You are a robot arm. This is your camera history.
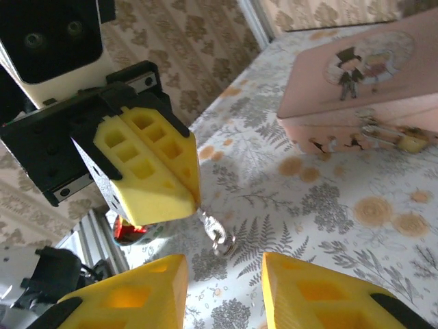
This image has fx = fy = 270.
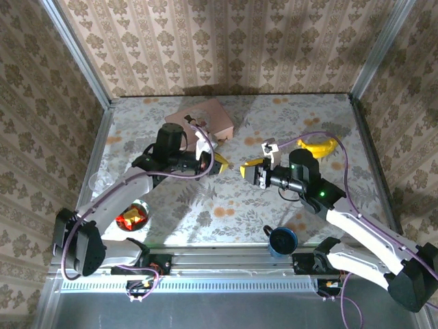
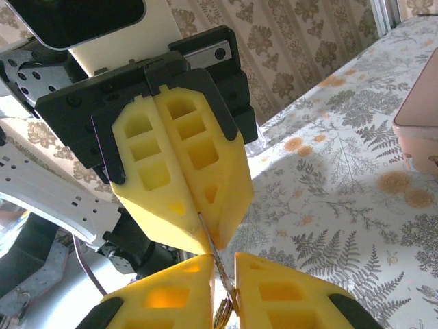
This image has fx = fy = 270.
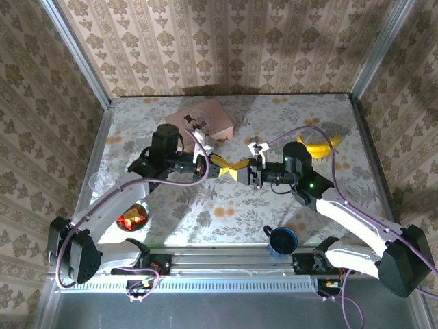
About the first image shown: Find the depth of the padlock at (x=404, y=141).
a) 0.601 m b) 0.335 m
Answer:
b) 0.335 m
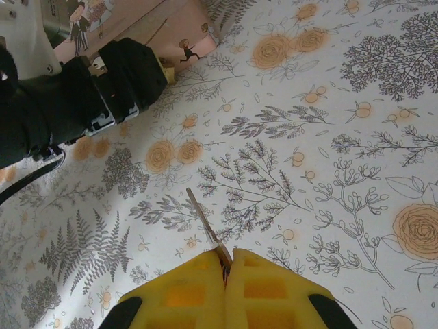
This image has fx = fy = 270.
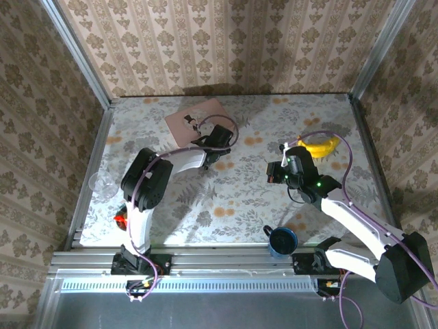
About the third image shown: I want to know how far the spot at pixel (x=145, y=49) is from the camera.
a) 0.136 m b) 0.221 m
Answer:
a) 0.136 m
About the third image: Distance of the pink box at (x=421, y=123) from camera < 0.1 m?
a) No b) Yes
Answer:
a) No
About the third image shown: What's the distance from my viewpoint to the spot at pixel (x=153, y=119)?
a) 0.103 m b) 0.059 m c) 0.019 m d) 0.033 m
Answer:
a) 0.103 m
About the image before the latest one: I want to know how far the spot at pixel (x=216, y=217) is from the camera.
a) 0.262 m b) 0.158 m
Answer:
a) 0.262 m
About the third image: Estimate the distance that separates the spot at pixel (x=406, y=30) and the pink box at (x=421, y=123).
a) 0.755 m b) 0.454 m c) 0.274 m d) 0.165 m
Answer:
b) 0.454 m
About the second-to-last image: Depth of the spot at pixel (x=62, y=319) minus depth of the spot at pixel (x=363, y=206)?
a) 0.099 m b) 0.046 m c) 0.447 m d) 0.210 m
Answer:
a) 0.099 m
